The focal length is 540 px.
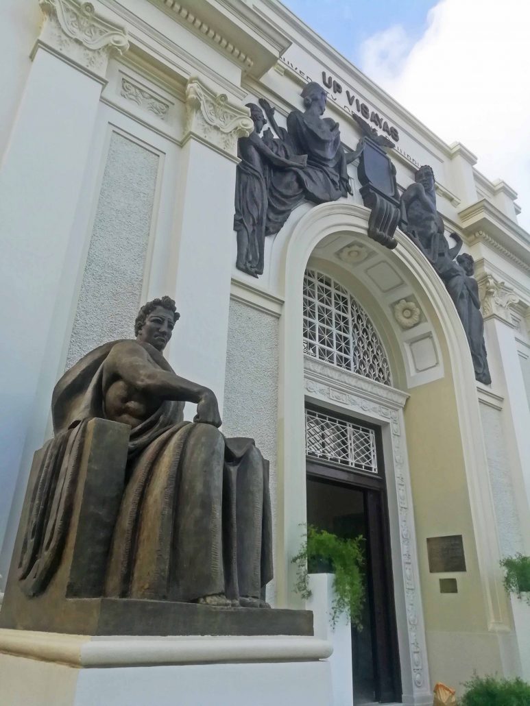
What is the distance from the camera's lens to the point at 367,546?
6961 millimetres

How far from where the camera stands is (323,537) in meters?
4.51

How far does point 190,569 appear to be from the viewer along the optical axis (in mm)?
1943

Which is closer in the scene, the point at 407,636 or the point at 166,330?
the point at 166,330

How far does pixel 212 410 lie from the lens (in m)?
2.28

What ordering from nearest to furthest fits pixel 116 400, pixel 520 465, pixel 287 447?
pixel 116 400, pixel 287 447, pixel 520 465

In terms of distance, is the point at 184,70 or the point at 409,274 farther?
the point at 409,274

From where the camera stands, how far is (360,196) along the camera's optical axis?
768 cm

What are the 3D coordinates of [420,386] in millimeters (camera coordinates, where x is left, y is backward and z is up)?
(-2299, -8039, -501)

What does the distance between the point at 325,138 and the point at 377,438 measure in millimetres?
4102

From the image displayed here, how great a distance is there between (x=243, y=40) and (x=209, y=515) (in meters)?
5.88

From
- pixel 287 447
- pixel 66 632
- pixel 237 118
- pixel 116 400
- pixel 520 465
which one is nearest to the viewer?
pixel 66 632

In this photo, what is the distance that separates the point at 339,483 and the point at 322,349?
172 centimetres

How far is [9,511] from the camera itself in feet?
10.5

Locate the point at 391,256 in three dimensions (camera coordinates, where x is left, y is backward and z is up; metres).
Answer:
(-1.83, -7.86, 1.40)

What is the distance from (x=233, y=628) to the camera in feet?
6.09

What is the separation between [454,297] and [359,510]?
3.54 meters

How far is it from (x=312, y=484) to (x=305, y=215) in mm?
4116

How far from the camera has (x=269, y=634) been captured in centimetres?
195

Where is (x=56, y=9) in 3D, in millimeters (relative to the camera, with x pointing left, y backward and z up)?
(1783, -4656, 2942)

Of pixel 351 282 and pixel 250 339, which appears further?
pixel 351 282

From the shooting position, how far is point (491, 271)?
9.42 m

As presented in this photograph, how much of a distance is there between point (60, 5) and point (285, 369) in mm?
3769
